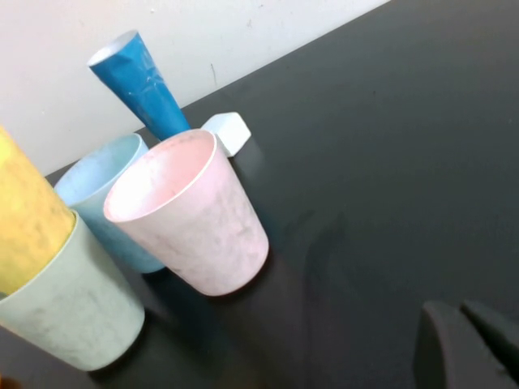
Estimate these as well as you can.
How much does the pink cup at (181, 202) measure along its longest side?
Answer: approximately 8.9 cm
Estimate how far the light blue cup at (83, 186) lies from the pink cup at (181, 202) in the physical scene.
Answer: approximately 11.4 cm
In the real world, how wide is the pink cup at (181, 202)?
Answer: approximately 5.7 cm
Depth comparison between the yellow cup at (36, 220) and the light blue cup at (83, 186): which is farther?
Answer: the light blue cup
